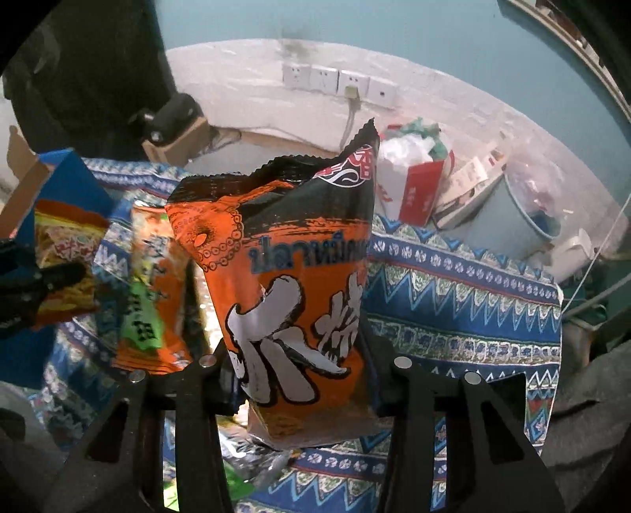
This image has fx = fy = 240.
The spot at pixel x=420, y=303 lies at roughly 20.5 cm from the camera.
The spot at pixel x=150, y=83 lies at roughly 58.7 cm from the camera.
The spot at pixel x=192, y=388 lies at roughly 6.2 cm from the camera.
